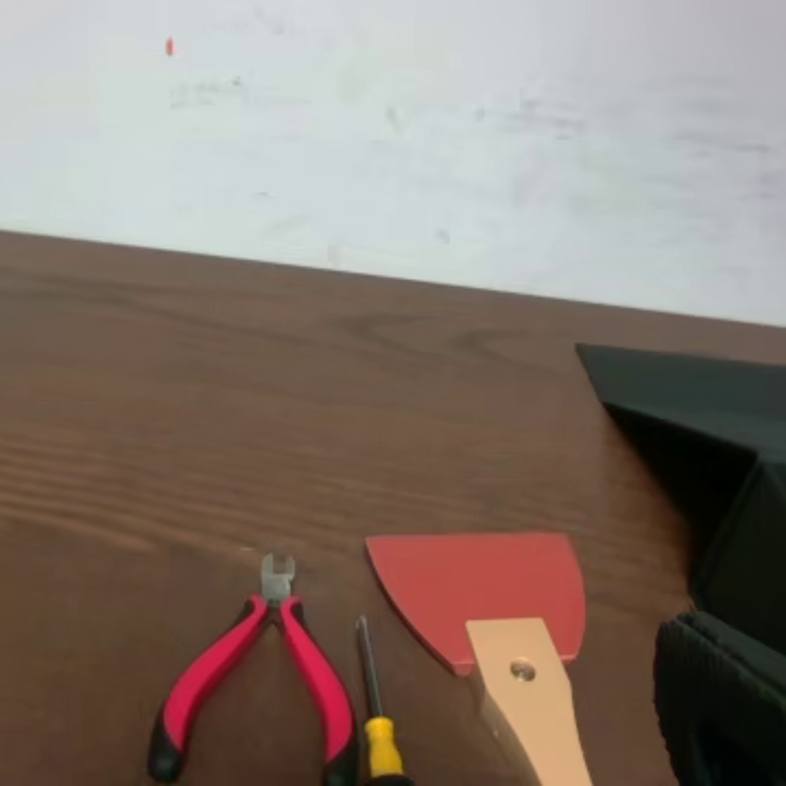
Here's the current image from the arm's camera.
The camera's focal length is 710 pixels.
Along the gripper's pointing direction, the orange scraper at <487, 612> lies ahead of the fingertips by 16 centimeters.
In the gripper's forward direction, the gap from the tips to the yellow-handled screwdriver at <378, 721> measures 11 centimeters.
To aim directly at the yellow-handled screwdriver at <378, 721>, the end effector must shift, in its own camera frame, down.
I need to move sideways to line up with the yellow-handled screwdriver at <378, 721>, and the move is 2 centimeters to the right.
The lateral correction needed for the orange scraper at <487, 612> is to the right.
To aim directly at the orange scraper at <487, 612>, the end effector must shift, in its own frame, down.
